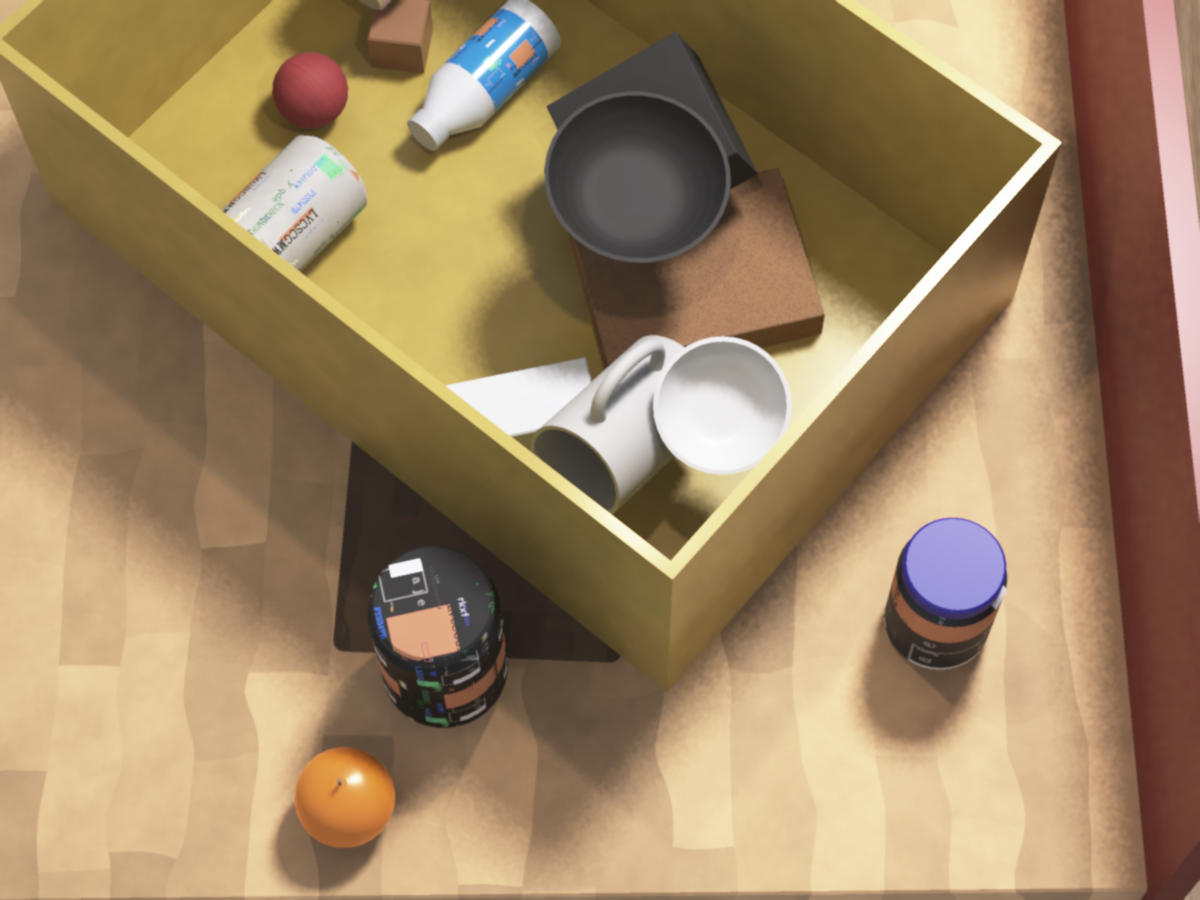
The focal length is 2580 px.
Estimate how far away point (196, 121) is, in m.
1.957
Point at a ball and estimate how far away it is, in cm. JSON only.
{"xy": [310, 90], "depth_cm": 190.6}
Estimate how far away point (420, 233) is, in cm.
191.7
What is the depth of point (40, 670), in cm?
178.6
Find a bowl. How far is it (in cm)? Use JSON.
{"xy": [637, 177], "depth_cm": 180.1}
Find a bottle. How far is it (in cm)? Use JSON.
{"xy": [485, 72], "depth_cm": 191.3}
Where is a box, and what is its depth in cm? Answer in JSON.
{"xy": [711, 281], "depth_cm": 186.2}
